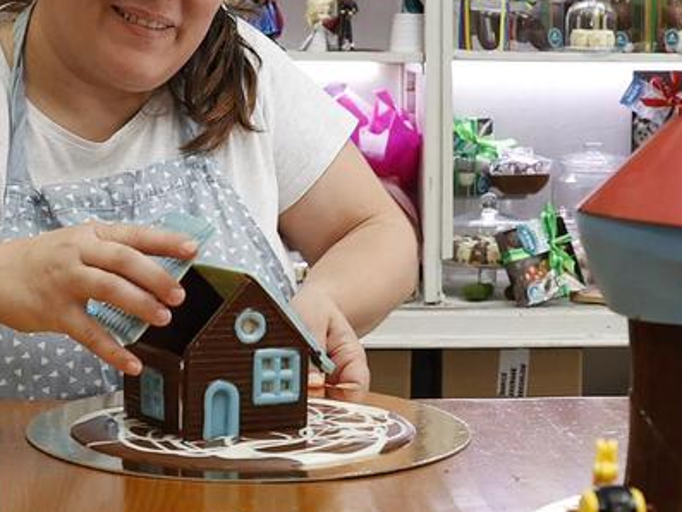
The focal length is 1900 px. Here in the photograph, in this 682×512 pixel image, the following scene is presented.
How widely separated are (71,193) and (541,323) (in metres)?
1.30

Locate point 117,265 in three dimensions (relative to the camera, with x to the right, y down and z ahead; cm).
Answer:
(-18, 1, 157)

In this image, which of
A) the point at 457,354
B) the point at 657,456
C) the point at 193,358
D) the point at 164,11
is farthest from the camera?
the point at 457,354

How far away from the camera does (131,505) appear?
1479 millimetres

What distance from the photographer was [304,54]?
326cm

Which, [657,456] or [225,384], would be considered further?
[225,384]

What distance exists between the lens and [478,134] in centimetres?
344

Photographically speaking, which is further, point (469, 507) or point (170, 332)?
point (170, 332)

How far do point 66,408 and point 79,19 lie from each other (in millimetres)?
484

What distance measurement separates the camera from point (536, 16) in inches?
132

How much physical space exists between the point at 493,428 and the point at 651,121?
1.89 m

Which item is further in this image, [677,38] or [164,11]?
[677,38]

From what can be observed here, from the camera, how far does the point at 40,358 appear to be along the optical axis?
2037mm

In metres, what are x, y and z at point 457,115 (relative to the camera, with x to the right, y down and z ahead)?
(0.22, -0.26, 3.55)

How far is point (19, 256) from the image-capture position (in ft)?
5.48

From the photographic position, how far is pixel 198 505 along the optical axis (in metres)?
1.48

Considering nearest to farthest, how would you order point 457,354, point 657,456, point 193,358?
1. point 657,456
2. point 193,358
3. point 457,354

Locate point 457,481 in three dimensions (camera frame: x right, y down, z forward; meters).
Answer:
(0.10, 0.18, 1.54)

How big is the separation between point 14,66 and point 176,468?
75cm

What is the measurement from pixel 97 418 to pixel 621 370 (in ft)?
6.27

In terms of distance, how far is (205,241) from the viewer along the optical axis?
171cm

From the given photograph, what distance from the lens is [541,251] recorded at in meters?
3.30

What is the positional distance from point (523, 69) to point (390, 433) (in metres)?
1.99
